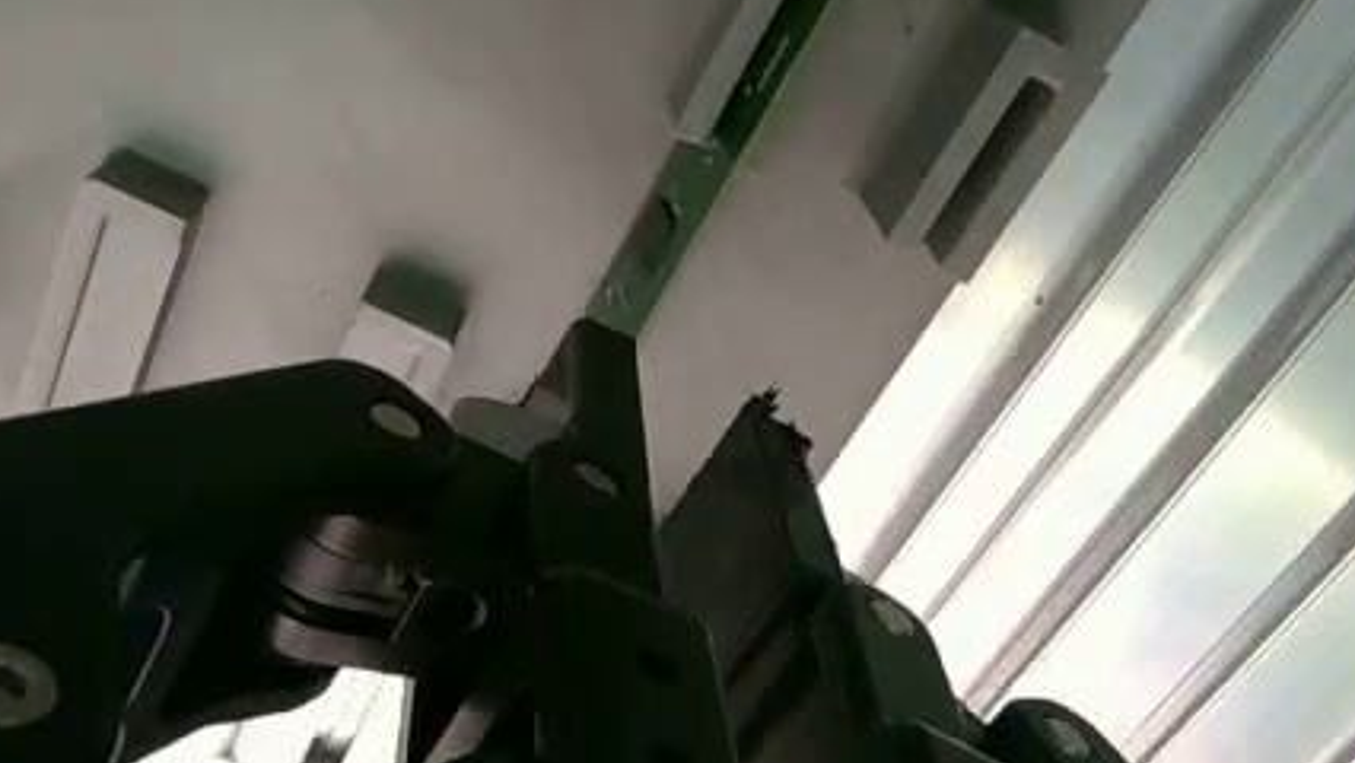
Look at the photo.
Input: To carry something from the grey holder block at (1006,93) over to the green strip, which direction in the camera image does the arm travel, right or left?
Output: left
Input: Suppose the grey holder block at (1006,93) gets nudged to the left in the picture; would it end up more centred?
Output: yes
